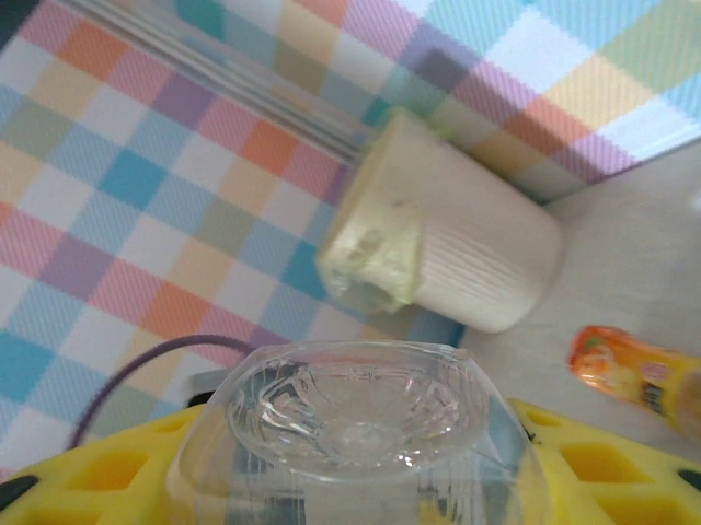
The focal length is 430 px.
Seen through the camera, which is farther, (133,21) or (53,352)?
(133,21)

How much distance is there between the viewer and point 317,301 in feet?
2.585

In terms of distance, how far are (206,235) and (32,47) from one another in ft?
1.418

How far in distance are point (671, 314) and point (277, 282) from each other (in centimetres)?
56.8

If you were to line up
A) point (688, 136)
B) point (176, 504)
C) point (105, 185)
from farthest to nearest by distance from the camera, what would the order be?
point (105, 185), point (688, 136), point (176, 504)

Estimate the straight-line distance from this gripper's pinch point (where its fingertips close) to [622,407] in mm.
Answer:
432

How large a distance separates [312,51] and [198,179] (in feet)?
0.968

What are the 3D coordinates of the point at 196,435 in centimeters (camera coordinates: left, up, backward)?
(2.6, -3.0, -7.6)

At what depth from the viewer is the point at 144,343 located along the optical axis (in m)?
0.701

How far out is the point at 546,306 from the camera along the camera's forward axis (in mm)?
597

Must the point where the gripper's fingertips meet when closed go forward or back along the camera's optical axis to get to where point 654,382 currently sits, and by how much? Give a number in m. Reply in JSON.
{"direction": "forward", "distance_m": 0.238}

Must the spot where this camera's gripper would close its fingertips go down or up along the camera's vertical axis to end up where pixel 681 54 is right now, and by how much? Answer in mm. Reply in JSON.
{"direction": "up", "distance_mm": 240}

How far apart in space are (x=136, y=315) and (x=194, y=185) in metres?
0.243

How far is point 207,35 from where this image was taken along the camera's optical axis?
0.731 metres

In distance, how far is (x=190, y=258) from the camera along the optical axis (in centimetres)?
73.9

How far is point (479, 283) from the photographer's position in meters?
0.602

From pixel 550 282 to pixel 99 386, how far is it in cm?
70.6

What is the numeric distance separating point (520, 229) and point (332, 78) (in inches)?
14.80

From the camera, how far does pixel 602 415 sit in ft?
1.415

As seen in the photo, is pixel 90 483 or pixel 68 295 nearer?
pixel 90 483

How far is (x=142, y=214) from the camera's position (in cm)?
73.0

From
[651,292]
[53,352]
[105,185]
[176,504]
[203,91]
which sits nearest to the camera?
[176,504]

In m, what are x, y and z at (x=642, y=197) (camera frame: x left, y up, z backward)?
(-0.366, 0.082, -0.526)

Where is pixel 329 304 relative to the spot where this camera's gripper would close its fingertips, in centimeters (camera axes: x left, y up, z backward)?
(3.1, -4.0, -70.1)

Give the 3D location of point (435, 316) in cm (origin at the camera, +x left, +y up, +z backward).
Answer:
(-17.7, -10.3, -84.5)

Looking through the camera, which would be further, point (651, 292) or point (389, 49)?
point (389, 49)

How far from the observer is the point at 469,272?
593 mm
